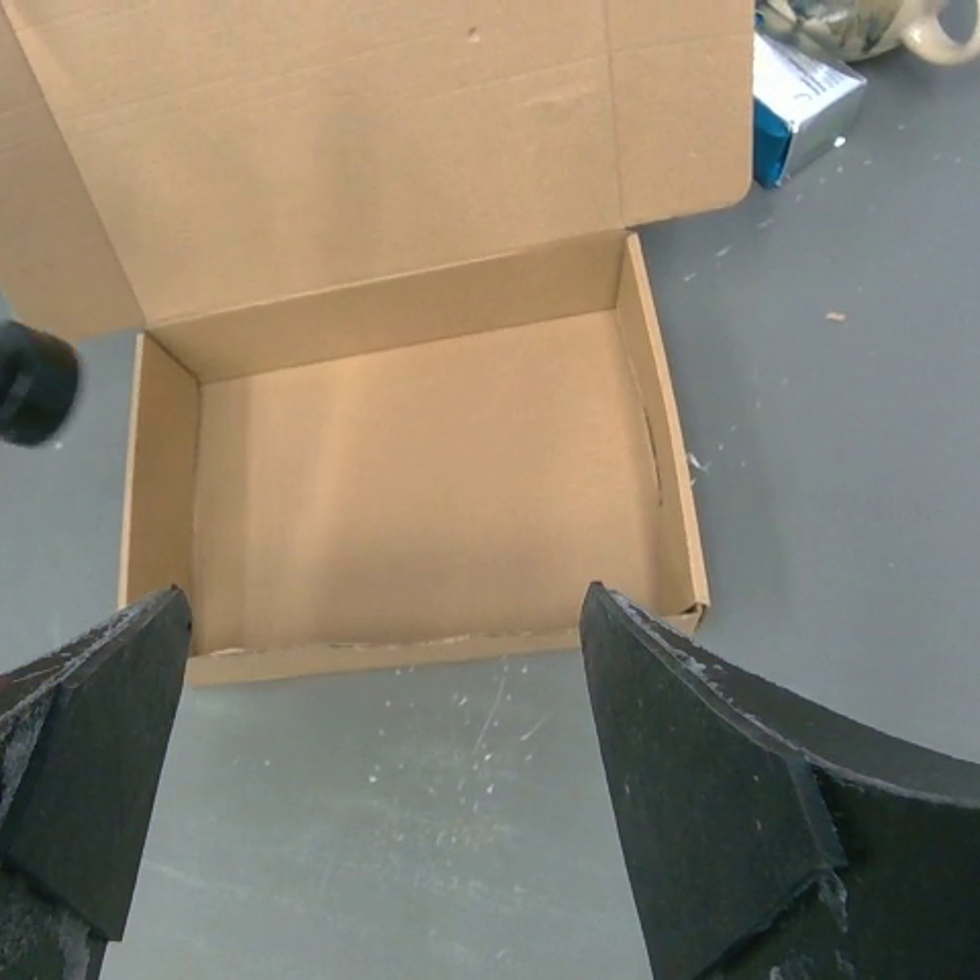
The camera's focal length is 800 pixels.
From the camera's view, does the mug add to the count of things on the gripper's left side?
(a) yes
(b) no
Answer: b
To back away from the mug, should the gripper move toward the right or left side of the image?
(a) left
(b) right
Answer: a
